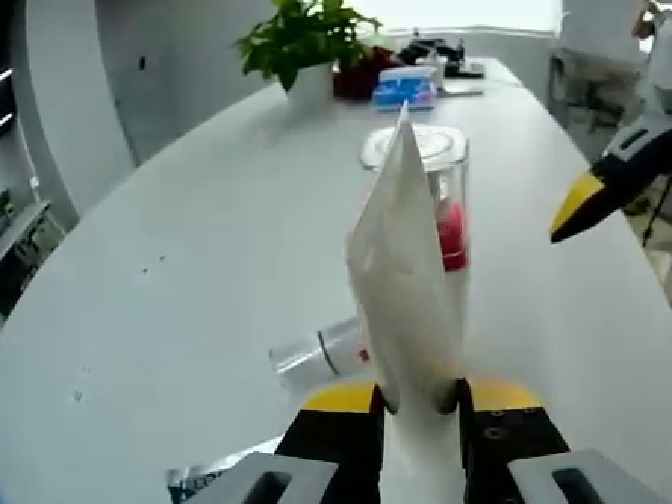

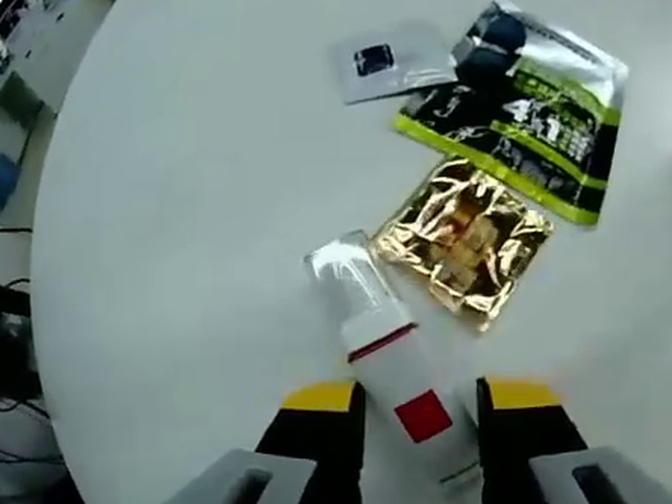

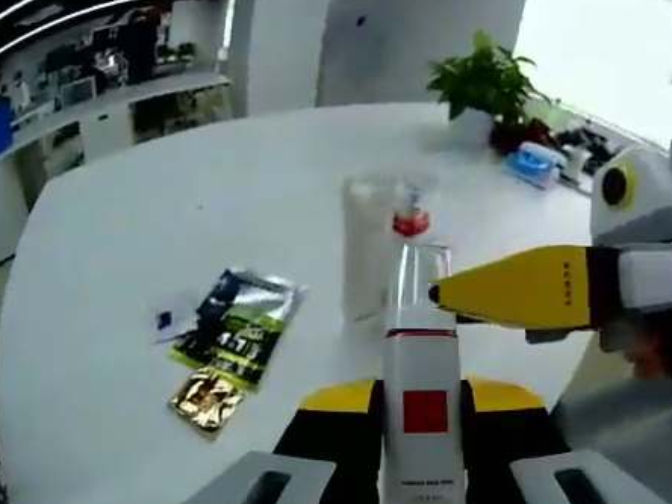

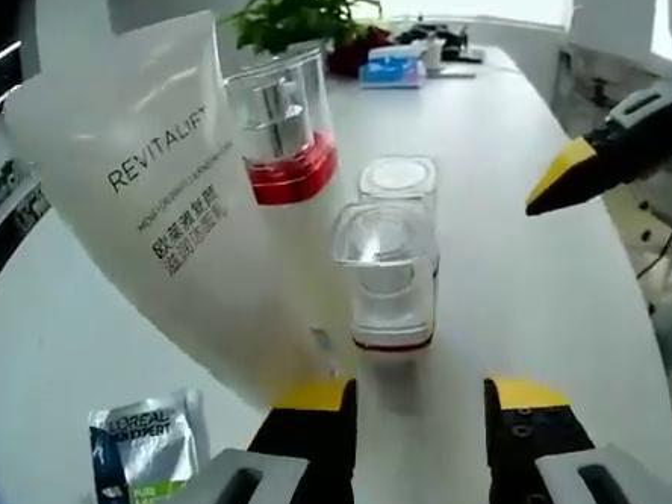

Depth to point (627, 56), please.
around 108 centimeters

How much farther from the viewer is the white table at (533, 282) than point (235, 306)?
around 12 centimeters

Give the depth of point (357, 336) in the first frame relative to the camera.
around 21 centimeters

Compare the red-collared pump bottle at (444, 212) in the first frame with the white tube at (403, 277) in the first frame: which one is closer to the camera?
the white tube

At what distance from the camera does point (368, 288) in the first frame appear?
around 7 centimeters

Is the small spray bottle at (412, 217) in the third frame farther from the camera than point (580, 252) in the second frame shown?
yep

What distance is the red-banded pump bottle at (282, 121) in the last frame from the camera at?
around 10 centimeters

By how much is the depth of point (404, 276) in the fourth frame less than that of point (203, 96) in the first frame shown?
218 centimeters

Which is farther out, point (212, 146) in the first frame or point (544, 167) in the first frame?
point (212, 146) in the first frame

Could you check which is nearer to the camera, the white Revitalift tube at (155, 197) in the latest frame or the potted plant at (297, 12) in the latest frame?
the white Revitalift tube

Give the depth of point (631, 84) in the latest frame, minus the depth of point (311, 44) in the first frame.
47 centimeters

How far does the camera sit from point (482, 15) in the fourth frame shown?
around 145 centimeters

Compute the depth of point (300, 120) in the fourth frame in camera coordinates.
around 11 centimeters

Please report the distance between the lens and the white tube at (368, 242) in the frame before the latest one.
around 27 centimeters

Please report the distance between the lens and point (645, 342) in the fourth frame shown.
around 13 centimeters

